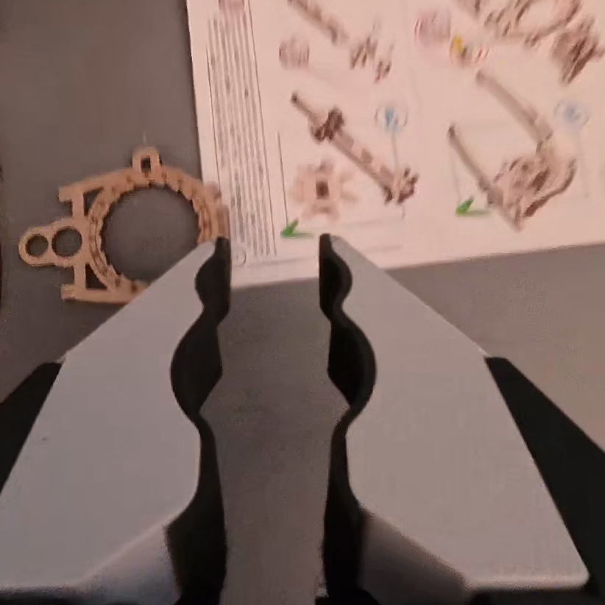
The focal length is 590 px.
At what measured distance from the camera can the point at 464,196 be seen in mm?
183

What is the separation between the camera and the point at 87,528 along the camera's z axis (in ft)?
0.23

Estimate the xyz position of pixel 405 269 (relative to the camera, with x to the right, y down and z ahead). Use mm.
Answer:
(31, -10, 180)

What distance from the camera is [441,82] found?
0.19 m

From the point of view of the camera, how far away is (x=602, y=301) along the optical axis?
0.576 ft

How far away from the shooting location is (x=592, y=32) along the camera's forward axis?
0.619 feet

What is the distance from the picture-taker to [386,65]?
0.19 m

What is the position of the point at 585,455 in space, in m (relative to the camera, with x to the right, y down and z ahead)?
(0.037, 0.020, 0.080)

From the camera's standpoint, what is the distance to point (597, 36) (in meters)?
0.19

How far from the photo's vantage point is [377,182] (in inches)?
7.28

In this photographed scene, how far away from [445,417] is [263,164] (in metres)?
0.12

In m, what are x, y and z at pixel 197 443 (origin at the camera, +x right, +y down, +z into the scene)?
(-0.014, 0.019, 0.080)

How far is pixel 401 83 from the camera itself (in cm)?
19.0
